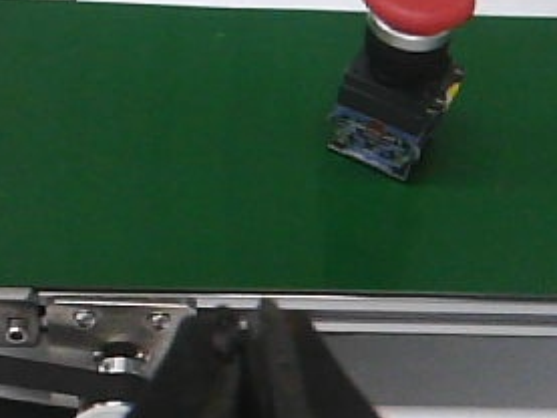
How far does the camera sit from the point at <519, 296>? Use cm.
33.9 cm
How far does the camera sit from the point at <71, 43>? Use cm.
39.5 cm
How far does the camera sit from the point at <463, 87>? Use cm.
40.1 cm
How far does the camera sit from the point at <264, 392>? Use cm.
9.9 cm
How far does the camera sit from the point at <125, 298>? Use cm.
32.2 cm
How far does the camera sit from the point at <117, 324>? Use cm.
32.9 cm
